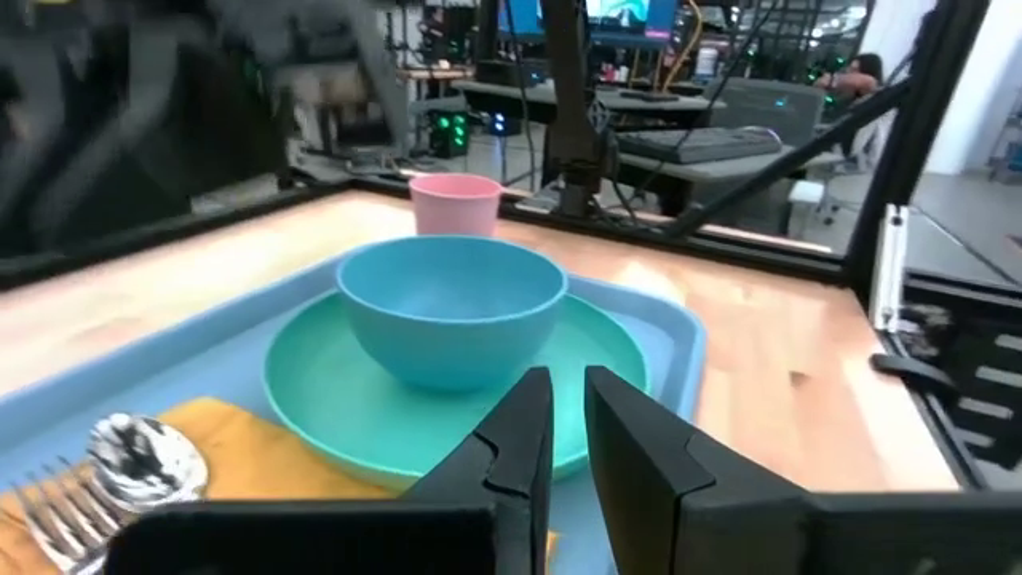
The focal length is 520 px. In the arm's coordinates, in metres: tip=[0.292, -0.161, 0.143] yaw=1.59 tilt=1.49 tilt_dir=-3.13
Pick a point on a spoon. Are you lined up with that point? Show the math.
Spoon: at (144, 456)
Where the gripper would land if lowered vertically: below the picture
Offset right in the picture ≈ -0.176 m
Offset up in the picture ≈ 0.106 m
Picture right, in the arm's axes = (cos(yaw), sin(yaw)) = (cos(1.59), sin(1.59)) = (-0.019, 1.000)
Picture up, in the arm's axes = (-sin(yaw), cos(yaw)) = (-1.000, -0.019)
Move = offset right × picture right + offset up × picture up = -0.176 × (-0.019, 1.000) + 0.106 × (-1.000, -0.019) = (-0.103, -0.178) m
New position = tip + move = (0.292, -0.161) + (-0.103, -0.178) = (0.189, -0.339) m
Distance to move = √((-0.103)² + (-0.178)²) = 0.206 m
Lined up (within 0.02 m)? 0.206 ≥ 0.02, so no
